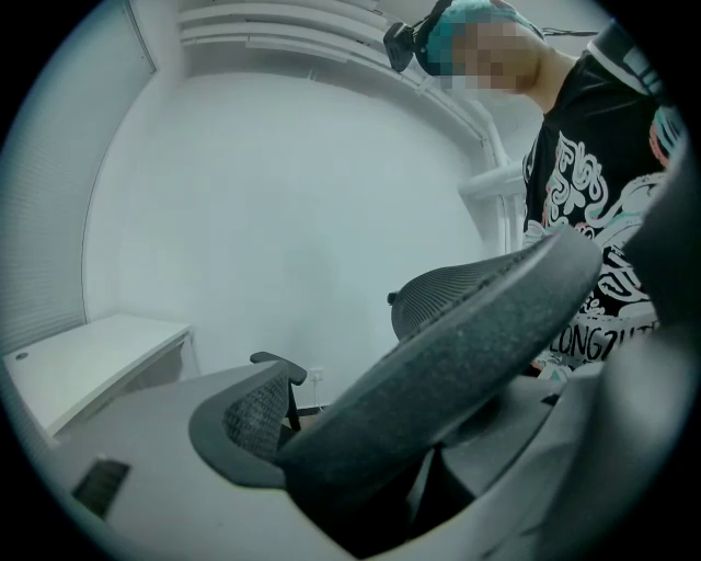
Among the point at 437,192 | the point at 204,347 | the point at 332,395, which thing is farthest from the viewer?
the point at 437,192

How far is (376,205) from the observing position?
1.010 meters

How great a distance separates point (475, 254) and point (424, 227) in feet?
2.620

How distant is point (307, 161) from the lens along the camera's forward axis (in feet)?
2.722

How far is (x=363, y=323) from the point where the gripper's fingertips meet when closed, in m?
0.970

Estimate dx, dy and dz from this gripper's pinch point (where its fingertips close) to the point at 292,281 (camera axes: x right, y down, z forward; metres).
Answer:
(-0.325, -0.050, 0.762)

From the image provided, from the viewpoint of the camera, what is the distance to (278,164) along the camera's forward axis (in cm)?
77.7

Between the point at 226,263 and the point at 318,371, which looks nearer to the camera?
the point at 226,263

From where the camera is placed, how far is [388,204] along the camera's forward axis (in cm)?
104.2

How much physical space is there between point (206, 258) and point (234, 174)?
1.562 feet

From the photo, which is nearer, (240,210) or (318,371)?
(240,210)

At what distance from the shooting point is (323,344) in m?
0.967

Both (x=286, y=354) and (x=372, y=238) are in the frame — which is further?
(x=372, y=238)

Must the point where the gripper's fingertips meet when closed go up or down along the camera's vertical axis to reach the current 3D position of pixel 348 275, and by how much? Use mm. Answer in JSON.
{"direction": "up", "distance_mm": 83}

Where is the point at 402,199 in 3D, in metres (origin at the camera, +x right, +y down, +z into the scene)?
(0.364, -0.573, 1.080)

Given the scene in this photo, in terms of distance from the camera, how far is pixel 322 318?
0.950 metres

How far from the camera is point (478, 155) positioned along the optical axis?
4.304 ft

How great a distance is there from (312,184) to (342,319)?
0.817m

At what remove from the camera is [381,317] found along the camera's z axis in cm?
109.8

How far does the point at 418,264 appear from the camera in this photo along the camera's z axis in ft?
3.860

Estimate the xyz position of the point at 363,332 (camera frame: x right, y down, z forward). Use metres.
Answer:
(0.078, 0.342, 1.057)

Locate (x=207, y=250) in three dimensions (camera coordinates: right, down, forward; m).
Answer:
(-0.750, -0.158, 0.699)

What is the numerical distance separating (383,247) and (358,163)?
57.4cm

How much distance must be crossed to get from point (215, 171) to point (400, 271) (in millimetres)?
1296

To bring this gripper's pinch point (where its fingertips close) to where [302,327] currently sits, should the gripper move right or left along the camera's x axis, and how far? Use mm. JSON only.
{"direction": "left", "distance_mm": 286}

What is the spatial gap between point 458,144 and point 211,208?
7.428ft

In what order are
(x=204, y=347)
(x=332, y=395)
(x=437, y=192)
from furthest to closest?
1. (x=437, y=192)
2. (x=332, y=395)
3. (x=204, y=347)
